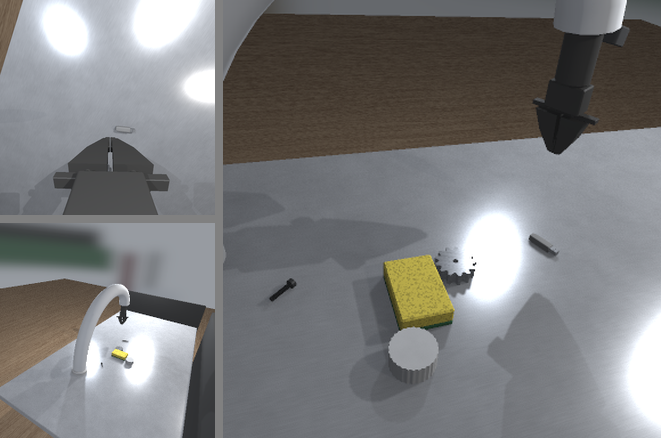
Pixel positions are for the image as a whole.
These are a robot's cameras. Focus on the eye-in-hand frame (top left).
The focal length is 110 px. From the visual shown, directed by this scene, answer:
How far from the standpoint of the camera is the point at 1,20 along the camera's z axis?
30.94 inches

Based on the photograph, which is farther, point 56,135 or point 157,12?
point 56,135

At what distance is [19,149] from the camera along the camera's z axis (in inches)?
11.42

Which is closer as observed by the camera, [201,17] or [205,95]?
[201,17]

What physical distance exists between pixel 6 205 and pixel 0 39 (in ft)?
3.568

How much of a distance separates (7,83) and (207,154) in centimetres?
53.7

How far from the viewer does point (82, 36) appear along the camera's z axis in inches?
8.85

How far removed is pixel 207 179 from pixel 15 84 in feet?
1.861

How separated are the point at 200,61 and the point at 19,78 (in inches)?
16.11

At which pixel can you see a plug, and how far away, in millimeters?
(124,129), 262 millimeters

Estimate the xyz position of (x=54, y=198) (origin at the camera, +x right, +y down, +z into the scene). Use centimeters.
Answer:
(-16.5, 28.3, 32.9)

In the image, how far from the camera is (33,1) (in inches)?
8.32

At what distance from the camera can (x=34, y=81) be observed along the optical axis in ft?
0.811

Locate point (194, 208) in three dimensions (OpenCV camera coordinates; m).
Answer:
(0.268, 0.311, 0.331)

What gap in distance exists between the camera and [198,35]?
0.732ft

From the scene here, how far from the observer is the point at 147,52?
0.231 meters

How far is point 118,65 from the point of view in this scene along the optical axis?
23.8cm
